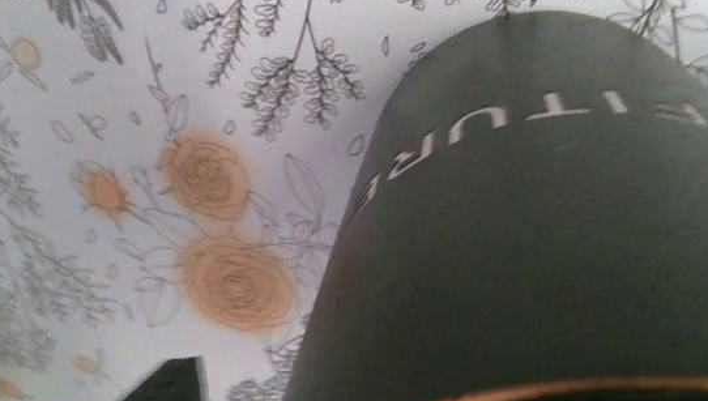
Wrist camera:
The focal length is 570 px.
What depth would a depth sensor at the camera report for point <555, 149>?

0.070 m

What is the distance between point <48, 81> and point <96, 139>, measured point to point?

0.022 m

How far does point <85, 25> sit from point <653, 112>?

0.142 m

